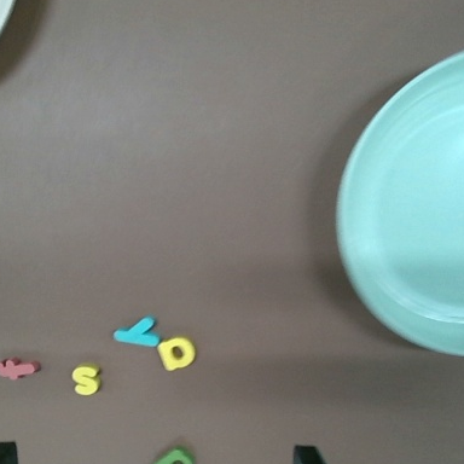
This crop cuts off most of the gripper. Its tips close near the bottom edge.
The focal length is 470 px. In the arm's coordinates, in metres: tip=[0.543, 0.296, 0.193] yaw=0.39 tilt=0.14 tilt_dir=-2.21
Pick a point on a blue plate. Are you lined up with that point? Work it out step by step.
Blue plate: pixel (457, 198)
Where the gripper would land: (206, 313)
Gap right in the image ≈ 0.173 m
Gap up in the image ≈ 0.087 m
Image right, in the arm's axes = (cos(yaw), sin(yaw)) = (cos(0.39), sin(0.39)) = (0.925, 0.380)
Image up, in the arm's axes = (-sin(yaw), cos(yaw)) = (-0.380, 0.925)
Move = gap right × image right + gap up × image up = 0.173 × (0.925, 0.380) + 0.087 × (-0.380, 0.925) = (0.127, 0.146) m
New position = tip + move = (0.543, 0.296) + (0.127, 0.146) = (0.670, 0.442) m
Distance to move = √(0.127² + 0.146²) = 0.194 m
Lined up (within 0.02 m)? 0.194 ≥ 0.02, so no
